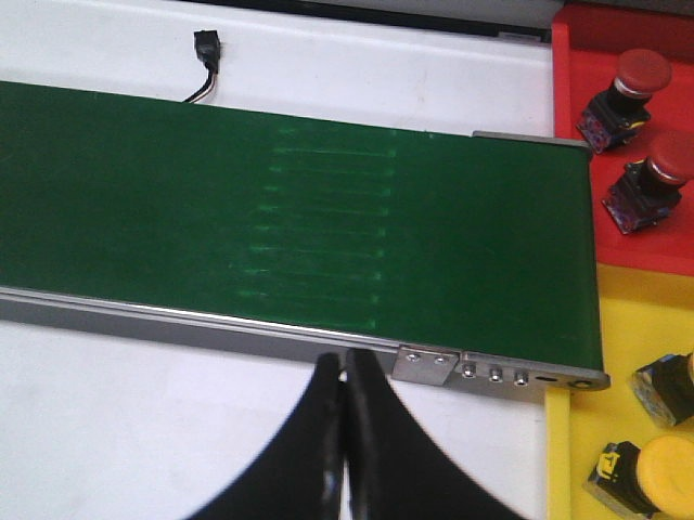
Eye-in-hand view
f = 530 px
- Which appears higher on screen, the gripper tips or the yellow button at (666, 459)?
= The gripper tips.
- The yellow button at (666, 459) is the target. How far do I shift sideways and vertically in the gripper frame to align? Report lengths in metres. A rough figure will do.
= right 0.15, then down 0.12
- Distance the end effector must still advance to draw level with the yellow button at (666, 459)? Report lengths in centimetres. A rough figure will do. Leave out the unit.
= 11
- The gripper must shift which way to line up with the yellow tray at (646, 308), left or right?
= right
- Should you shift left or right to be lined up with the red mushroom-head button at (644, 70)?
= right
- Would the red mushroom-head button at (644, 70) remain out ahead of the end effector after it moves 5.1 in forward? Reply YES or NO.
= YES.
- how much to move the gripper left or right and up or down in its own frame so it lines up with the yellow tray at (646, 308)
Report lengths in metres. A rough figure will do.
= right 0.20, then down 0.10
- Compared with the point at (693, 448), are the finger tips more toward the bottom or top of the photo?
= Top.
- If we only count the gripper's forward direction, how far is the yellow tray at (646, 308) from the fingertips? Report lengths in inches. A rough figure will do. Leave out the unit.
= 9
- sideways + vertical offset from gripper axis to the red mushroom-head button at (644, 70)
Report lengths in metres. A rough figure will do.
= right 0.20, then up 0.05
